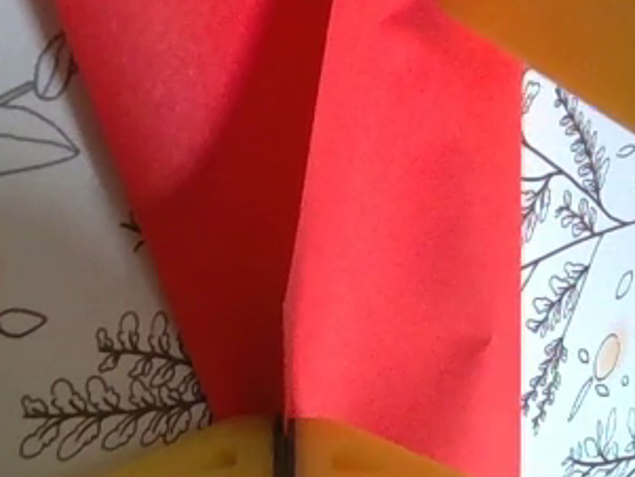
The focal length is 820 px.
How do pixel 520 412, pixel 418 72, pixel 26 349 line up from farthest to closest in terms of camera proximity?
pixel 520 412 → pixel 418 72 → pixel 26 349

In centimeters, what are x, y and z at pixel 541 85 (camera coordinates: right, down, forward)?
(3.3, -2.3, 12.2)

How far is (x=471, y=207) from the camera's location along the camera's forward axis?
4.27 inches

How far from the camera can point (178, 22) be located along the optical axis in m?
0.073

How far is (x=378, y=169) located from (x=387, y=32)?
16 mm

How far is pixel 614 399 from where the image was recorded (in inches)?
6.53

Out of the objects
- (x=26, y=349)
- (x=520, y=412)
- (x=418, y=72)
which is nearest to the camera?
(x=26, y=349)

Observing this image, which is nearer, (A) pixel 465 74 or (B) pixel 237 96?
(B) pixel 237 96

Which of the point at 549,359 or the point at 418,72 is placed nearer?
the point at 418,72

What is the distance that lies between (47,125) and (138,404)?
0.031 meters

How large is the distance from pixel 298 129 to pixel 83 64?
0.97 inches

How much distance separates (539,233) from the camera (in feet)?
0.430

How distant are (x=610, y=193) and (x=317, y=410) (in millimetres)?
75

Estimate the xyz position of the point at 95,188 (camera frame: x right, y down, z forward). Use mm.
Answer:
(-20, -5, 74)

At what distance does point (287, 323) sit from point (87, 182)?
2.9 centimetres

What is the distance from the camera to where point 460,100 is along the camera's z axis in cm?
10.1

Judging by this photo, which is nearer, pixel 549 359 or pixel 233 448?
pixel 233 448

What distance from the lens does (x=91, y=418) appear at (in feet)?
0.263

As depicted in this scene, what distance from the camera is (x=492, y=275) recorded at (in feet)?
0.378

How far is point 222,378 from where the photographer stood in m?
0.089

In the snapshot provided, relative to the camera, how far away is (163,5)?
2.82 inches

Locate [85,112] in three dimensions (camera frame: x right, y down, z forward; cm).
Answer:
(-2.1, -1.1, 7.2)

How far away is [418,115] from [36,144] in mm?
46
